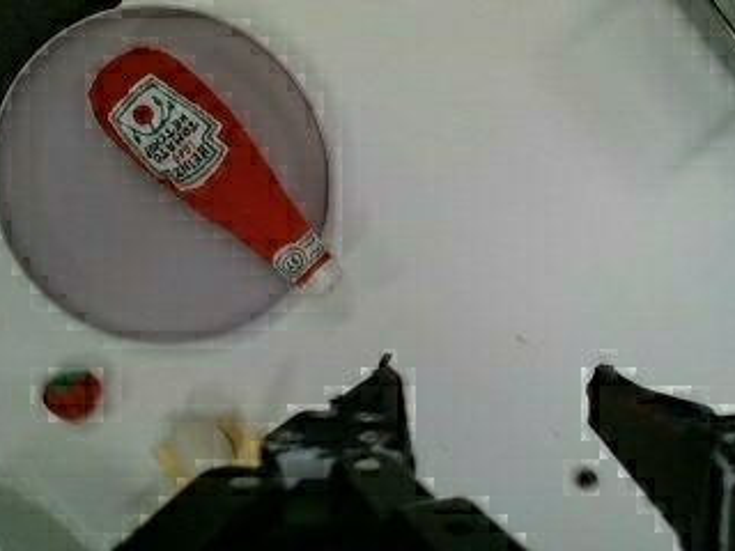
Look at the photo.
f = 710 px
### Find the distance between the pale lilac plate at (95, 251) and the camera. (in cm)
52.2 cm

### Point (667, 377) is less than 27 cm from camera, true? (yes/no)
no

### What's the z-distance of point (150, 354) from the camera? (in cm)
53.8 cm

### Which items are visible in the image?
A ketchup bottle, a round plate, a small red and green object, a pale yellow and white object, a small dark object and black gripper jaws are visible.

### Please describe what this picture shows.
A red ketchup bottle with a Heinz label lies on a greyish-lilac plate on a white surface, with a small red and green object and a partly hidden pale yellow and white object nearby, and black gripper jaws at the bottom.

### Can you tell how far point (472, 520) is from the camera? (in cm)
8.7 cm

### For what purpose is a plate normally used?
A plate is normally used for holding or serving food.

